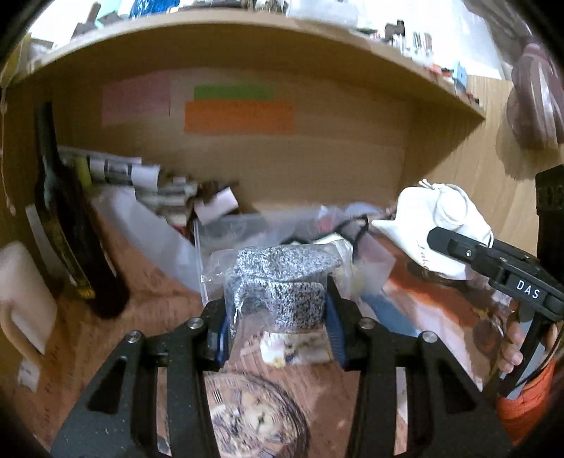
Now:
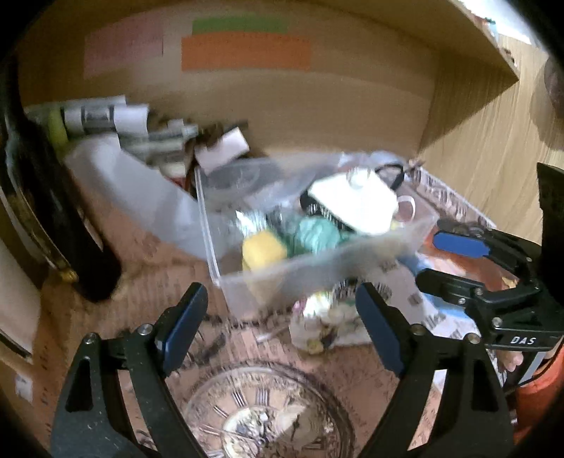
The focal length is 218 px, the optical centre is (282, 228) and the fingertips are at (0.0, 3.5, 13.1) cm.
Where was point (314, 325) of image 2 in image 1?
[279, 345]
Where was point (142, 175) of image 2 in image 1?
[152, 222]
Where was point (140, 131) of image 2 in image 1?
[151, 186]
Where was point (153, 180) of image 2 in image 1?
[160, 227]
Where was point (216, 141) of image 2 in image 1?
[212, 198]
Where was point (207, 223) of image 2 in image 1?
[201, 265]
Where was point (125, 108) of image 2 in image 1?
[141, 167]
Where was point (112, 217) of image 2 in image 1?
[126, 253]
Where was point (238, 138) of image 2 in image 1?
[230, 196]
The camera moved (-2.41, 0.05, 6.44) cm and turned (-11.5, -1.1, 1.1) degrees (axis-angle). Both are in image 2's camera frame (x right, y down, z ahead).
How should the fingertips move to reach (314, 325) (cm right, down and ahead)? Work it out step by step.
Same point in image 1: (279, 345)
Lens distortion: too large to triangulate
Depth ≈ 17.0 cm
Right of the camera ≈ 2.7 cm
Down from the camera ≈ 8.2 cm
From the fingertips = (right, down, depth) - fingertips = (2.7, 8.2, 17.0) - (0.0, 3.5, 13.1) = (2.7, 4.7, 3.9) cm
If I closed now, would that point be between the fingertips? no
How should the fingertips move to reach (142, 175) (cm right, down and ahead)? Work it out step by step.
Same point in image 1: (152, 222)
Lens distortion: too large to triangulate
Depth ≈ 20.4 cm
Right of the camera ≈ -15.8 cm
Down from the camera ≈ -5.9 cm
From the fingertips = (right, down, depth) - fingertips = (-15.8, -5.9, 20.4) - (0.0, 3.5, 13.1) = (-15.8, -9.4, 7.3) cm
If I closed now, would that point be between the fingertips? no
